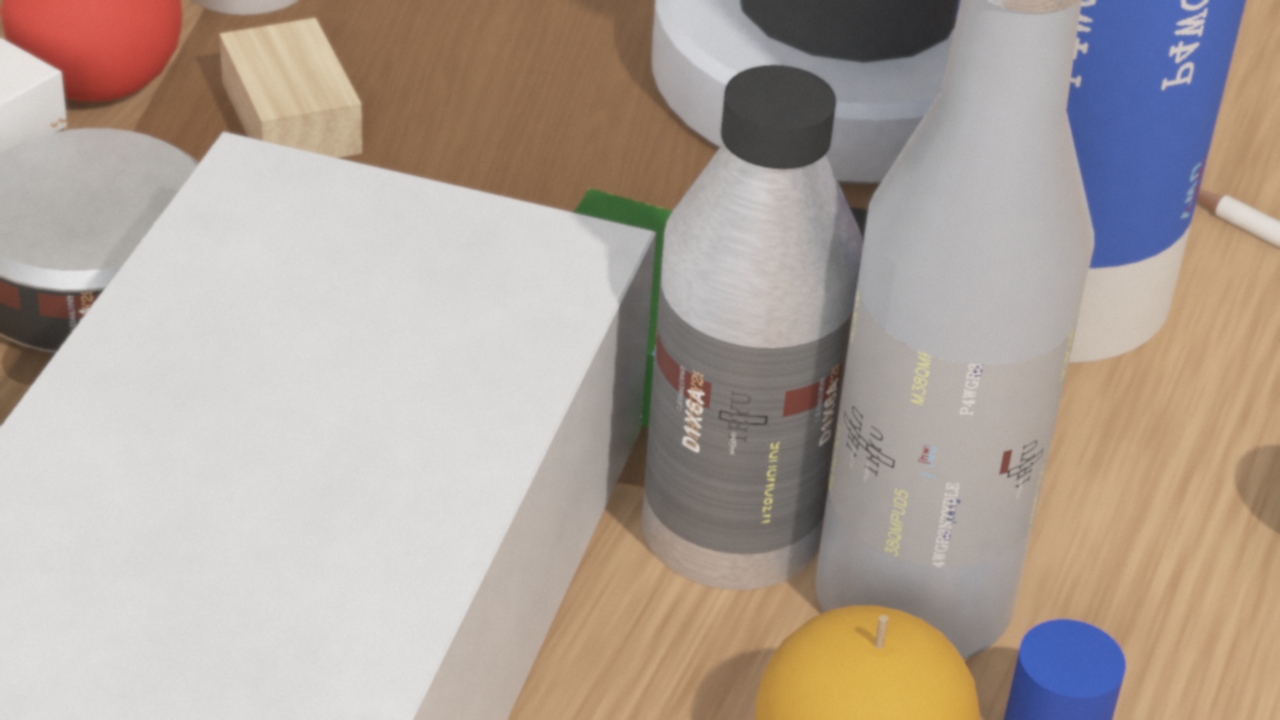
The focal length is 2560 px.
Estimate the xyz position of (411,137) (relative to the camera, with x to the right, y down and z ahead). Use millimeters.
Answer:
(-83, -81, 927)

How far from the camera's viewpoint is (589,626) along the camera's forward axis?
74.9 cm

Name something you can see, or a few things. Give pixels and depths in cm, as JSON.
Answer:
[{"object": "can", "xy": [75, 222], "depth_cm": 82.2}, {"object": "bottle", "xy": [752, 341], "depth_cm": 70.0}]

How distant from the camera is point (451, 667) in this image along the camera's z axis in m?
0.64

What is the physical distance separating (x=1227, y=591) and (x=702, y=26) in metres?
0.29

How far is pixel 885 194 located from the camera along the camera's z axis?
67.0cm

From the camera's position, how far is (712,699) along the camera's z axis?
730 mm

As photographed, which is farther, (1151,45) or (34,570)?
(1151,45)

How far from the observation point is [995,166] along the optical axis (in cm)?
64.3

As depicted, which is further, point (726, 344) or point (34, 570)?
point (726, 344)

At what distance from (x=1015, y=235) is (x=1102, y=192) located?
0.544 ft

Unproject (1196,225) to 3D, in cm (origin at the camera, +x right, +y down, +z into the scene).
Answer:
(19.9, -4.8, 91.4)

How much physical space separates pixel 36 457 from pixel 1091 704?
0.956 feet

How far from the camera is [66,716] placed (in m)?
0.61

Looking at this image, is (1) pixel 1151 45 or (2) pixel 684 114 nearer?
(1) pixel 1151 45

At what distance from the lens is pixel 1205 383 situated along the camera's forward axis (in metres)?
0.85

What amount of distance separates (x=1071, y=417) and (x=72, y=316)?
32.2cm

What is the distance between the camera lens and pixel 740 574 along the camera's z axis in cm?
75.9
